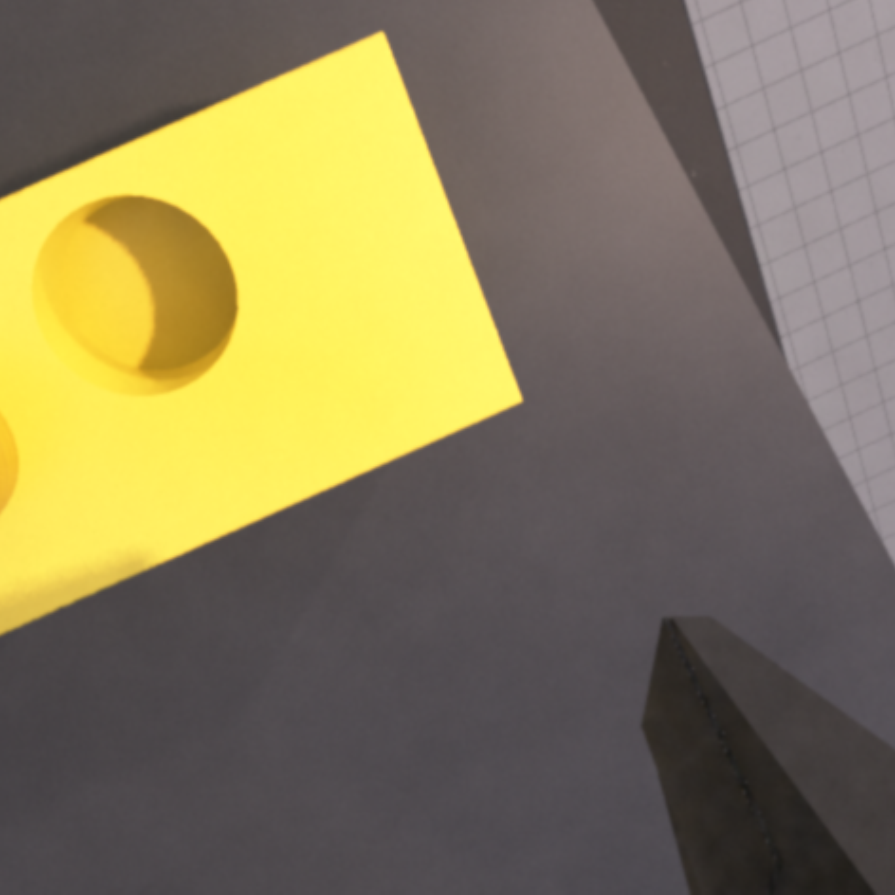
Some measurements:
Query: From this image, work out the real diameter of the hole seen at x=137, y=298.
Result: 3.8 cm
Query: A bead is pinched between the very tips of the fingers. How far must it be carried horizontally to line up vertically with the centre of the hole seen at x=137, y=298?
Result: 4.1 cm
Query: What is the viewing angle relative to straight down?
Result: 21 degrees
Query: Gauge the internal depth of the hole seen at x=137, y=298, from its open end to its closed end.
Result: 2.5 cm
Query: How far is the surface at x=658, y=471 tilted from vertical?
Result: 90 degrees
